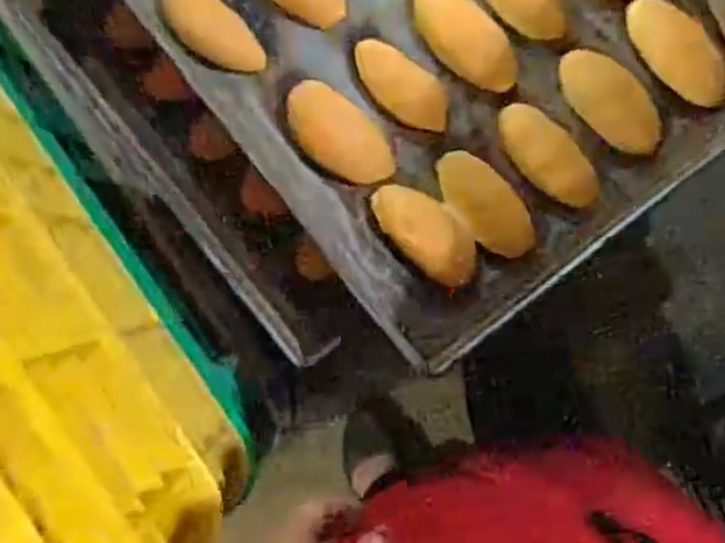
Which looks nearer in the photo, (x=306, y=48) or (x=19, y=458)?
(x=19, y=458)

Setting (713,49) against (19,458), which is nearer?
(19,458)

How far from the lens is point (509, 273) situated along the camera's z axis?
594 millimetres

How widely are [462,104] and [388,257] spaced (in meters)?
0.130

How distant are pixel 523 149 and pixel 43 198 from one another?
349mm

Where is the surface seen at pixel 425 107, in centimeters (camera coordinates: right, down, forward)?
(5.0, -12.4, 59.6)

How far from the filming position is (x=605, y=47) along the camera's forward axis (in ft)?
1.936

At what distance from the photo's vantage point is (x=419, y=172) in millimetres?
601

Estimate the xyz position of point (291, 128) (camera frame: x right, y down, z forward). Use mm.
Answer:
(-49, -106, 594)

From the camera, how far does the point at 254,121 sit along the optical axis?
23.72 inches

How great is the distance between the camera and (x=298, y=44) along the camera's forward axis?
60.7 cm

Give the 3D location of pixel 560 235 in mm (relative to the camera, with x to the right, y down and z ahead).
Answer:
(151, -27, 580)

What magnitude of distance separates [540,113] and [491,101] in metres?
0.038

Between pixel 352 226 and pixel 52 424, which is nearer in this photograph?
pixel 52 424

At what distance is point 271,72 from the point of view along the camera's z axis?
605mm

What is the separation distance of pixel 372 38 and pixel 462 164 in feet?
0.386

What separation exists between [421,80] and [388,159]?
6.5 centimetres

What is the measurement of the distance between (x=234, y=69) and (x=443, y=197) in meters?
0.183

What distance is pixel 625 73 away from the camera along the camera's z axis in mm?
588

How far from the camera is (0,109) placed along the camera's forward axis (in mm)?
613

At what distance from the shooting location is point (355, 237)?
1.981 ft
